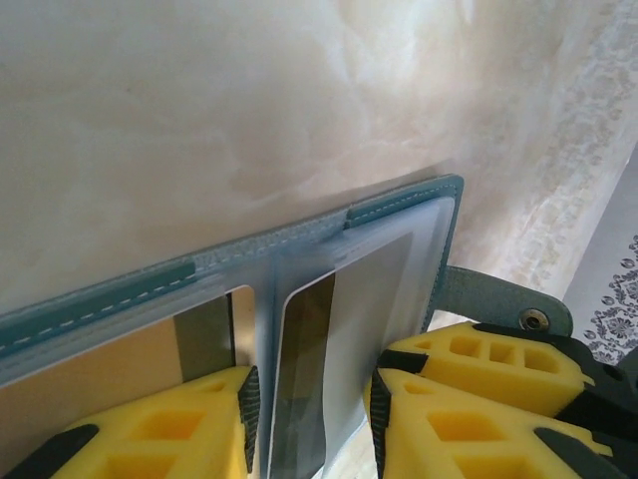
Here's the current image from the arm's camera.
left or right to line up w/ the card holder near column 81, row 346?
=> Left.
